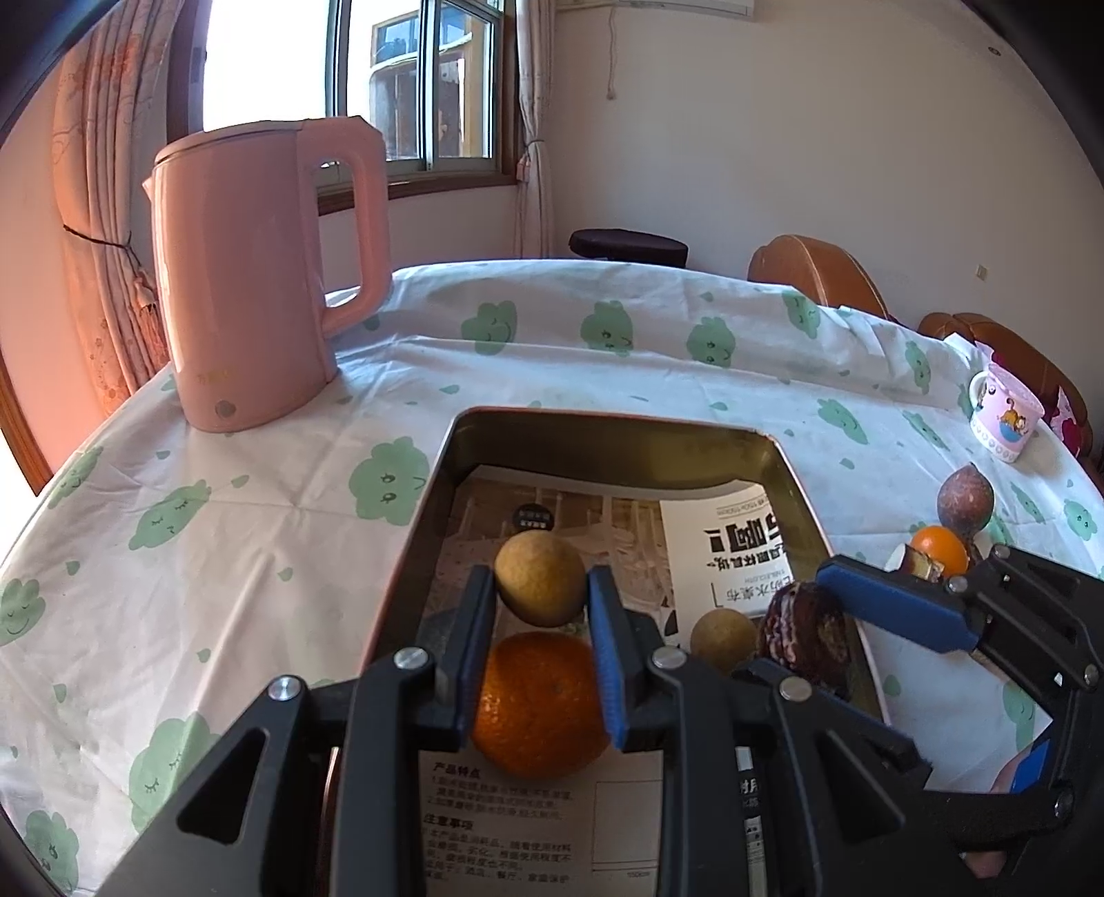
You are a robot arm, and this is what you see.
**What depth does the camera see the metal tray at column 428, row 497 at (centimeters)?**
14 centimeters

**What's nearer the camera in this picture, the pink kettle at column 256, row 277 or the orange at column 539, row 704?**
the orange

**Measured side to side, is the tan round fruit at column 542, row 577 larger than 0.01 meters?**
yes

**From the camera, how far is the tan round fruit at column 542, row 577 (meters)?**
0.11 meters

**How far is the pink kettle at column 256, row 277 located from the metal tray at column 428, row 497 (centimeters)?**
21 centimeters

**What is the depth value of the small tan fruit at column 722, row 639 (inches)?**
5 inches

